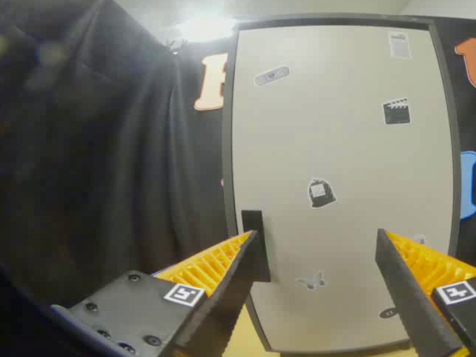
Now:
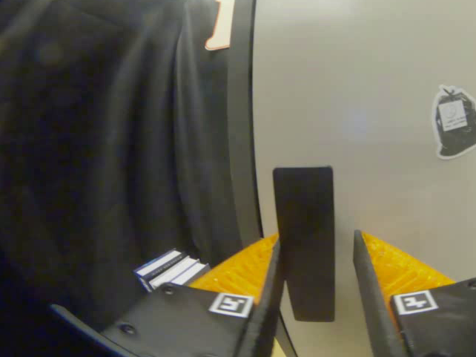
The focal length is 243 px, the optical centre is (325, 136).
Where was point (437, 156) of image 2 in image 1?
[311, 204]
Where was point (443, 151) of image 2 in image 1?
[314, 202]
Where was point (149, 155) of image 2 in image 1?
[149, 191]
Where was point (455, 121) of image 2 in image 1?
[319, 189]
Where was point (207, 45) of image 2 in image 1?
[196, 105]
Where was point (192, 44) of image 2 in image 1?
[183, 100]
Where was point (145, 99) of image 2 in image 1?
[146, 144]
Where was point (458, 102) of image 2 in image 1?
[321, 181]
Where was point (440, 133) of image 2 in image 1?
[312, 195]
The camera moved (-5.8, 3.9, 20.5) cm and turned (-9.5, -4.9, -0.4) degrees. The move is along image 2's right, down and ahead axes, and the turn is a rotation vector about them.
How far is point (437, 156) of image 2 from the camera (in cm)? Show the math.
Same point in image 1: (311, 204)
Lens distortion: too large to triangulate
Depth ~ 13.3 cm
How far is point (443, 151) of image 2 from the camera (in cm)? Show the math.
Same point in image 1: (314, 202)
Lens distortion: too large to triangulate
Depth ~ 13.2 cm
